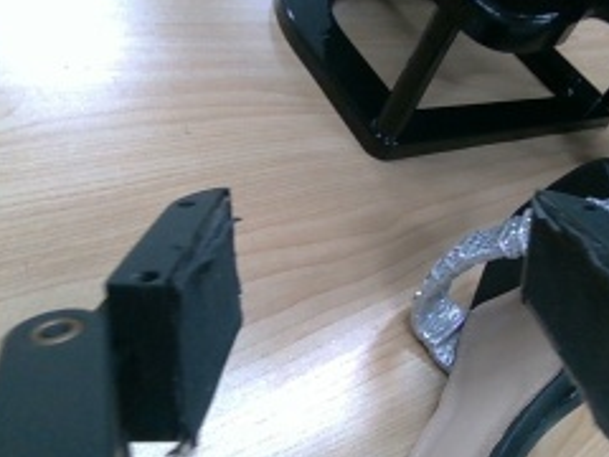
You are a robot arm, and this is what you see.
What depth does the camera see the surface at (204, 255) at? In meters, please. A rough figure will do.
It's roughly 0.09 meters from the lens.
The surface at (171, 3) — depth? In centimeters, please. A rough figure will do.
Approximately 36 centimeters.
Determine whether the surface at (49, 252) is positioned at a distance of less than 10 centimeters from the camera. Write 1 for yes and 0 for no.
0
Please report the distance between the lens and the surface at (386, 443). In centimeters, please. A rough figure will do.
Depth: 22 centimeters.
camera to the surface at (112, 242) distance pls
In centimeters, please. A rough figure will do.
The surface at (112, 242) sits about 24 centimeters away.
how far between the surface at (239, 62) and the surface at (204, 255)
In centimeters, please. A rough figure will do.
Somewhere around 28 centimeters.
